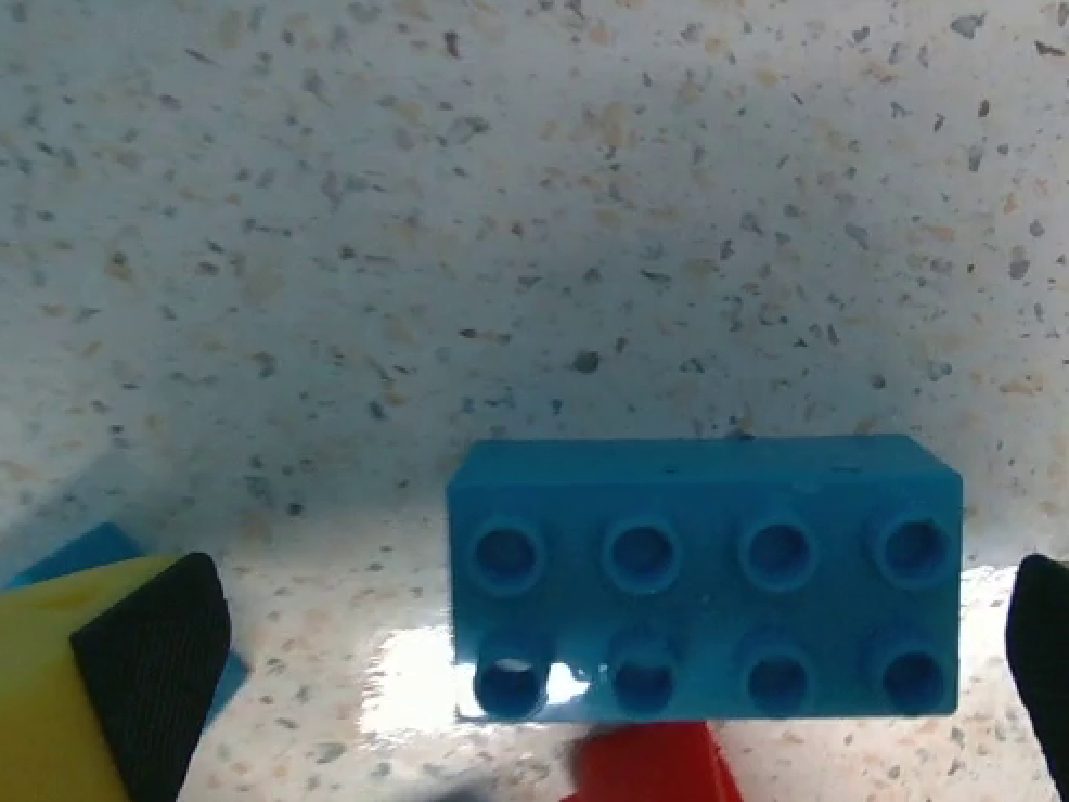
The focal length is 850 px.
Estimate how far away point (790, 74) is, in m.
0.12
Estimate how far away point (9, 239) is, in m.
0.12
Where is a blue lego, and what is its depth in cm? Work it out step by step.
Location: (640, 577)
Opposite edges: (451, 584), (956, 575)
Span in the image = √((956 - 451)² + (584 - 575)²) = 505 px
True span ≈ 6.0 cm
Depth = focal length · true span / span in the image = 850 · 6.0 / 505 = 10.1 cm
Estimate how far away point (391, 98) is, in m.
0.12
